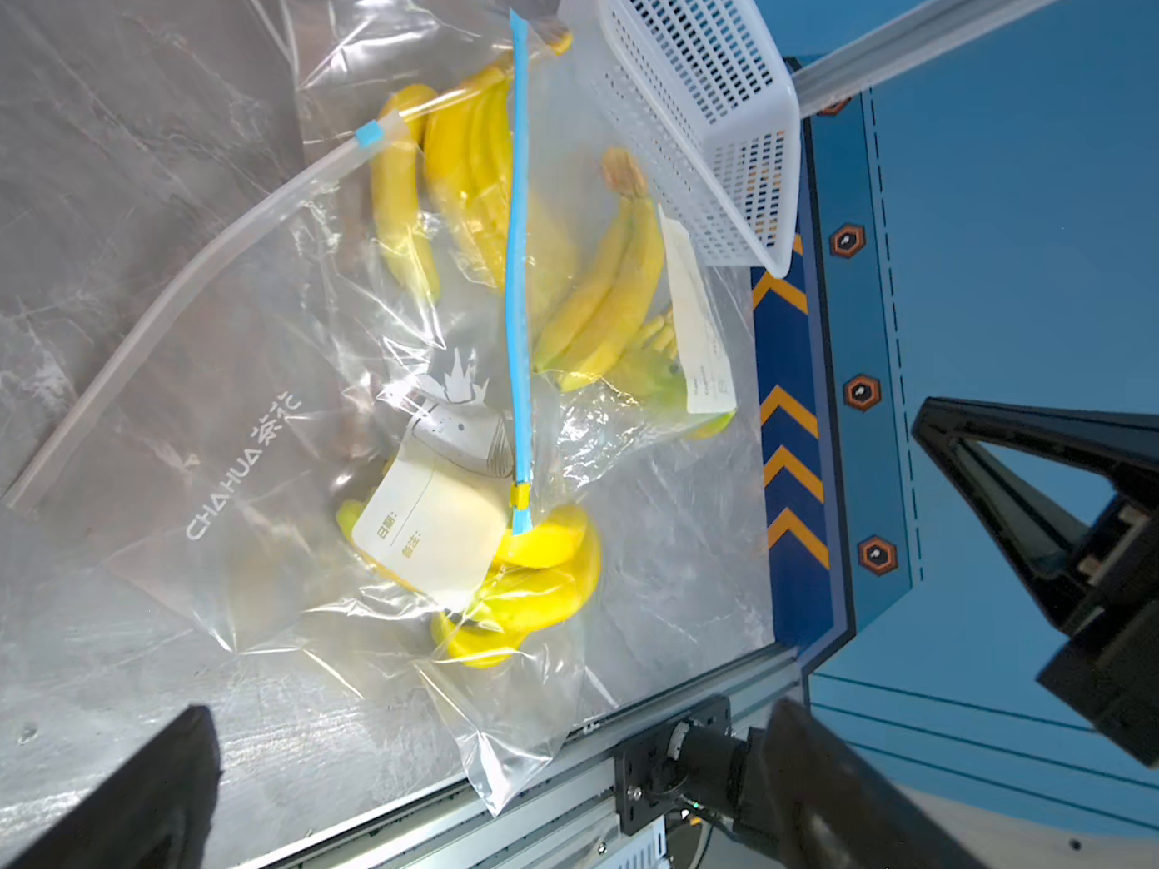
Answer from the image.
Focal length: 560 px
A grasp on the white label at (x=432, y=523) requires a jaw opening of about 0.070 m.
